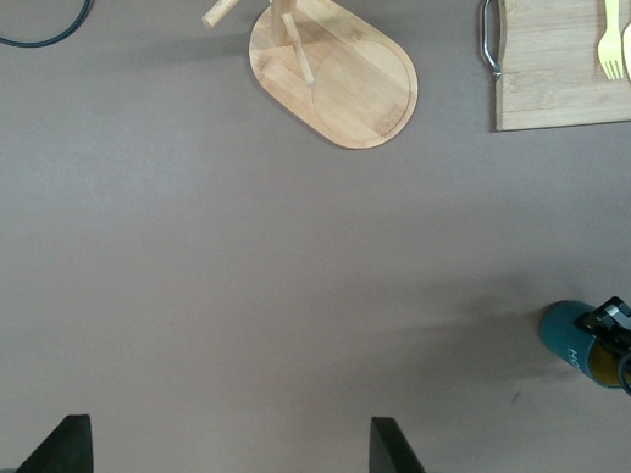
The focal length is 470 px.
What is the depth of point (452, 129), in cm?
59.2
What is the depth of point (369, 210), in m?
0.611
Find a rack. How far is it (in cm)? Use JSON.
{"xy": [354, 84], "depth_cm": 57.6}
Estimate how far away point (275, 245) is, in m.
0.622
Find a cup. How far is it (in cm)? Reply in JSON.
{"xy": [579, 344], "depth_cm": 54.6}
